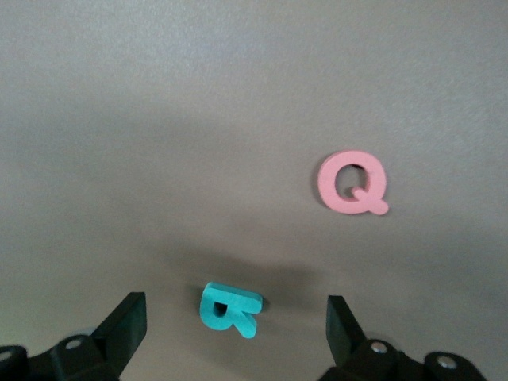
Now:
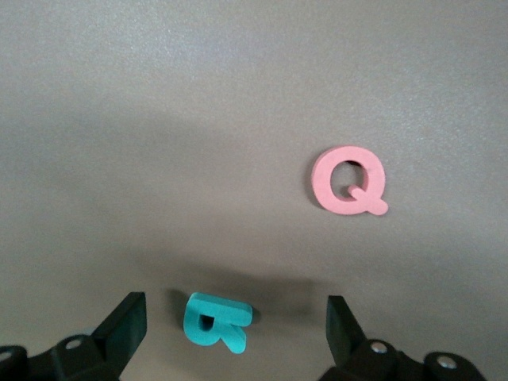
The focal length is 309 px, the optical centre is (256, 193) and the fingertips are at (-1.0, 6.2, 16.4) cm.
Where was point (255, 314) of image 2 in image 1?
[265, 302]
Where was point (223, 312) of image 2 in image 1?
[235, 300]
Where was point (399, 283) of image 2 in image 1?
[399, 278]
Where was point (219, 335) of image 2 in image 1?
[231, 321]
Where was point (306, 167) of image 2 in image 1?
[313, 170]
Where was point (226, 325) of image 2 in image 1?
[238, 312]
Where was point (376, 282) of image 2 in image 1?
[378, 276]
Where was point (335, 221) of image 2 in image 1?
[339, 220]
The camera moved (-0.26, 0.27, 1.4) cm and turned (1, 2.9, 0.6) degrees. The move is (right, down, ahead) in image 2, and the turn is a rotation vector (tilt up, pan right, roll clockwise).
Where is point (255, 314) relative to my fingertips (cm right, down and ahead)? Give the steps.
In image 1: (265, 302)
Lens distortion: small
Corrected for the turn = (265, 302) rotated by (-1, -2.9, -0.6) degrees = (251, 308)
Parallax in y = 308 - 314 = -6 px, too small to triangulate
Depth: about 16.2 cm
Right of the camera = (x - centre x) * depth / focal length = (255 - 256) * 16.2 / 309 = -0.1 cm
Down from the camera = (y - centre y) * depth / focal length = (314 - 193) * 16.2 / 309 = 6.3 cm
From the fingertips = (right, down, depth) - fingertips = (-0.1, 6.3, 16.2) - (-1.0, 6.2, 16.4) = (0.9, 0.1, -0.2) cm
Between the fingers? yes
